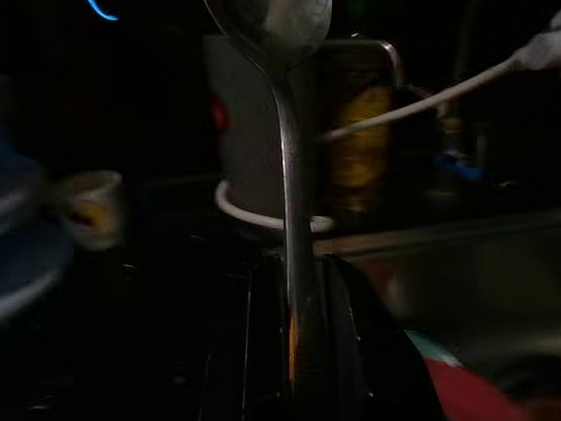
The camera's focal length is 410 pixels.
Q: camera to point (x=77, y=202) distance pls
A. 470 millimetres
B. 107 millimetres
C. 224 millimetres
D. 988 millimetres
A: A
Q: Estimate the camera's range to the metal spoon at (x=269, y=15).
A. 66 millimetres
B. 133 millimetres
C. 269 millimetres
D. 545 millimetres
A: B
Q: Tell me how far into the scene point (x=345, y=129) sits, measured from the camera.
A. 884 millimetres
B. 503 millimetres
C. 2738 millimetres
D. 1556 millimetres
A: B
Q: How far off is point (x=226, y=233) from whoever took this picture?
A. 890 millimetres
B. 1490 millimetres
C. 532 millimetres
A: C
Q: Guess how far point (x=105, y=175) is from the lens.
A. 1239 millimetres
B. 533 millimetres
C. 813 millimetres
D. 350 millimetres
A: B
